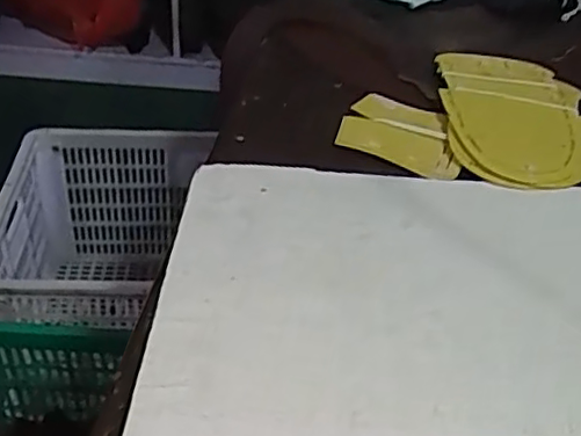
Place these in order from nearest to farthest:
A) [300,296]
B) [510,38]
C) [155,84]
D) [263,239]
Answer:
[300,296] < [263,239] < [510,38] < [155,84]

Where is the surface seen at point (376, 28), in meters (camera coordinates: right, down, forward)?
(0.078, -0.173, 0.651)

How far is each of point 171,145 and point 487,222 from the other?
1012 millimetres

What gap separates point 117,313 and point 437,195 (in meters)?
0.717

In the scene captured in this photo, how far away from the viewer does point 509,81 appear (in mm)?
563

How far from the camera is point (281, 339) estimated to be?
0.334m

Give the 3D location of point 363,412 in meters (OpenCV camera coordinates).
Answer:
(0.031, 0.082, 0.303)

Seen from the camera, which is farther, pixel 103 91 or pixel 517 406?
pixel 103 91

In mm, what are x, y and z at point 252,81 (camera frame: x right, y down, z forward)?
(-31, -110, 578)

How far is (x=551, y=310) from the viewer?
14.15 inches

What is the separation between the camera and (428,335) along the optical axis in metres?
0.342

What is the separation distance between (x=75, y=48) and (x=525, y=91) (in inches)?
74.40

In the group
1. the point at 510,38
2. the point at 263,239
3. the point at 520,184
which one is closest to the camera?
the point at 263,239

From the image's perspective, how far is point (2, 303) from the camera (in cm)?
103.4

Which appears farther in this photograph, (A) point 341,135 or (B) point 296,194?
(A) point 341,135

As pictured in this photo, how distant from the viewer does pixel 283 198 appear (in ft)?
1.389

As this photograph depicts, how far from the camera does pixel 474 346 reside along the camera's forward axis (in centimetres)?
33.6

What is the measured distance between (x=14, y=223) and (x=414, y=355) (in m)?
1.033

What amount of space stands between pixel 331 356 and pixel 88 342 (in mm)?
699

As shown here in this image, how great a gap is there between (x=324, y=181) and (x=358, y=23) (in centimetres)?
25.7

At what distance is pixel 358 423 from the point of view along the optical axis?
0.297 m

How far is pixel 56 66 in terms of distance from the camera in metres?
2.220

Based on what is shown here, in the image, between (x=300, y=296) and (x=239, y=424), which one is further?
(x=300, y=296)
